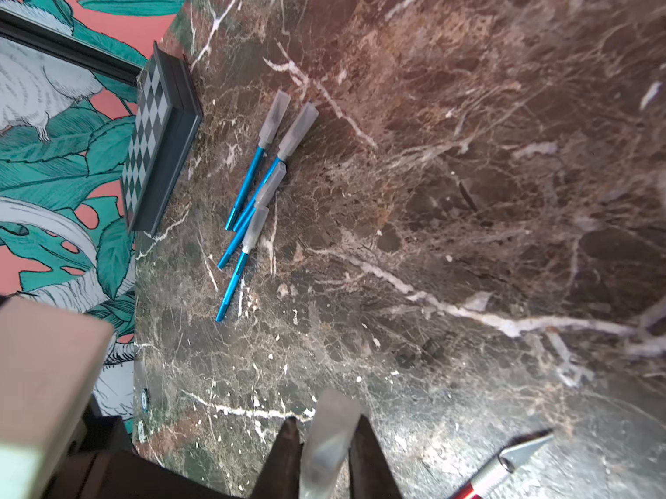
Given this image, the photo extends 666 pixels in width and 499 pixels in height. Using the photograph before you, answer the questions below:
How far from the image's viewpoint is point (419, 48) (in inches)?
6.90

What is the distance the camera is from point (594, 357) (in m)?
0.119

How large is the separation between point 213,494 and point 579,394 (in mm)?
149

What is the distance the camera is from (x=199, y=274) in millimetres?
374

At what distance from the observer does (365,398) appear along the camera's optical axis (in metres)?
0.191

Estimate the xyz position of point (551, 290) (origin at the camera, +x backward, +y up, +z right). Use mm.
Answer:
(-129, -17, 93)

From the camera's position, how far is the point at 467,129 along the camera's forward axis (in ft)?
0.510

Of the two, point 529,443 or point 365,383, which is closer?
point 529,443

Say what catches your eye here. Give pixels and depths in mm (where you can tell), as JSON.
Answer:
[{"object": "clear protective cap", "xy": [328, 440]}, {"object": "bare red knife", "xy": [491, 476], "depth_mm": 136}]

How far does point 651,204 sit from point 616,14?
0.069 m

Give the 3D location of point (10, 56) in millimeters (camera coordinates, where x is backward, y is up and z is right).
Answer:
(-508, 319, -572)

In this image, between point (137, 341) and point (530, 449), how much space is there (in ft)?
2.138

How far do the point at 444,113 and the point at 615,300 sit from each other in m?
0.110

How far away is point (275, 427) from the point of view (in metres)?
0.255

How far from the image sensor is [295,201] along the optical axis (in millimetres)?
246

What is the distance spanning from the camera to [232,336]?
0.312m

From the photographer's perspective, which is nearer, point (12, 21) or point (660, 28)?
point (660, 28)

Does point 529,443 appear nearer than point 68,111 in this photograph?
Yes
